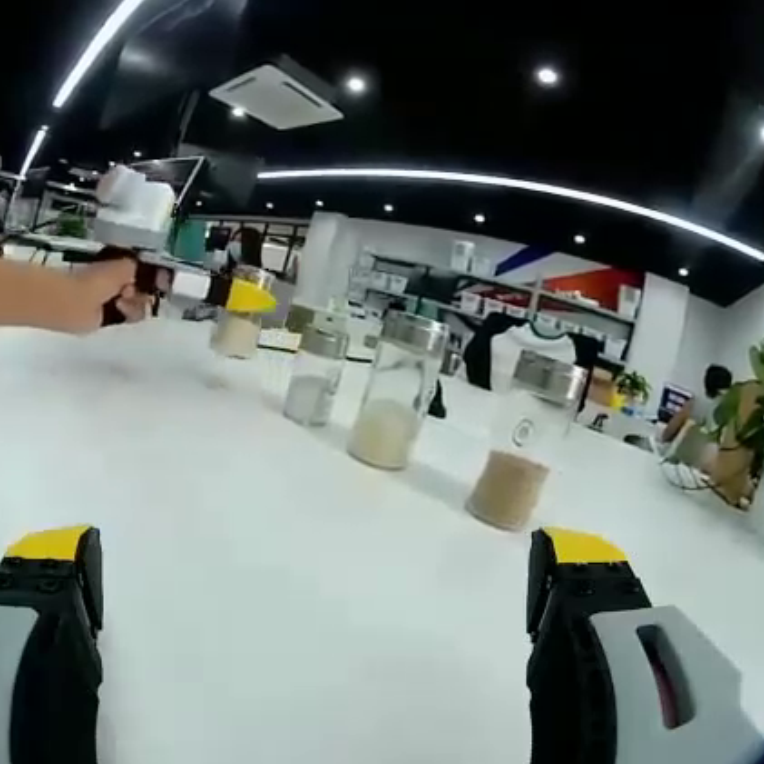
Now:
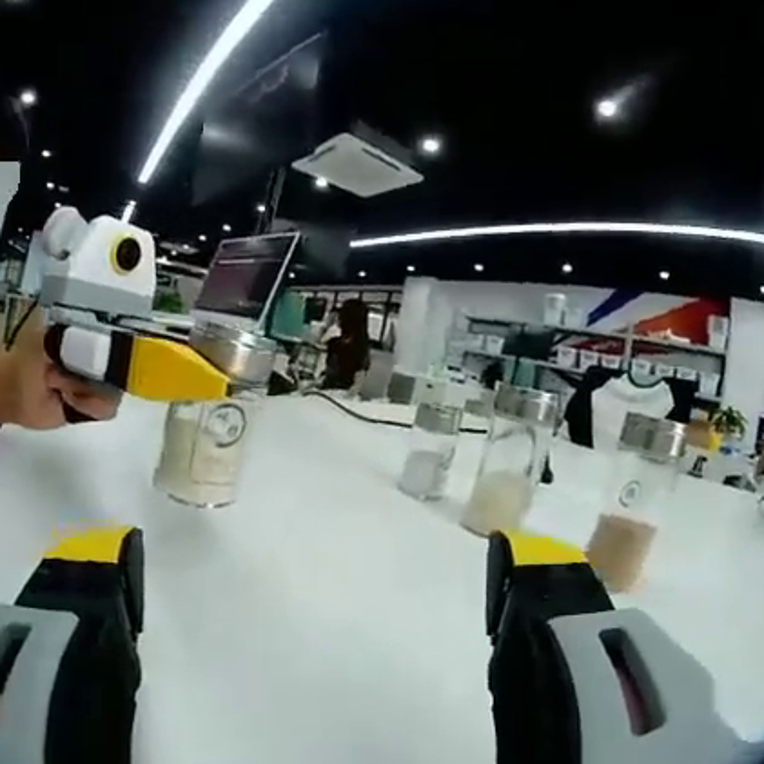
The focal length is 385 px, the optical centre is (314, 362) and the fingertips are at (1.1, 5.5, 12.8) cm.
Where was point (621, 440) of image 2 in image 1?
[515, 377]
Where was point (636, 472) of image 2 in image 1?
[528, 411]
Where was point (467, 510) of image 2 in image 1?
[352, 438]
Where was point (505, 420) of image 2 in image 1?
[392, 346]
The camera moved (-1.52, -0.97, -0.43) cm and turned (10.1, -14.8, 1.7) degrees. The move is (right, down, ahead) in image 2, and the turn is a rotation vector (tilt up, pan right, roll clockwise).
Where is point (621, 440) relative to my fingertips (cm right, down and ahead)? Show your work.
Same point in image 1: (515, 377)
Lens distortion: too large to triangulate
Estimated depth ≈ 20.0 cm
Right of the camera ≈ 21.4 cm
Down from the camera ≈ 5.4 cm
Offset = (right, down, depth) - fingertips = (21.4, 5.4, 20.0) - (1.1, 5.5, 12.8) = (20.3, -0.1, 7.2) cm
If I closed now, would that point be between the fingertips? no
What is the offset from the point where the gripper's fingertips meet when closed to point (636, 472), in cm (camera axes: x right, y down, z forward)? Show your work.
Same point in image 1: (528, 411)
Lens distortion: too large to triangulate
Estimated depth ≈ 17.8 cm
Right of the camera ≈ 21.1 cm
Down from the camera ≈ 7.3 cm
Offset = (right, down, depth) - fingertips = (21.1, 7.3, 17.8) - (1.1, 5.5, 12.8) = (20.0, 1.8, 5.0) cm
If I closed now, would that point be between the fingertips? no
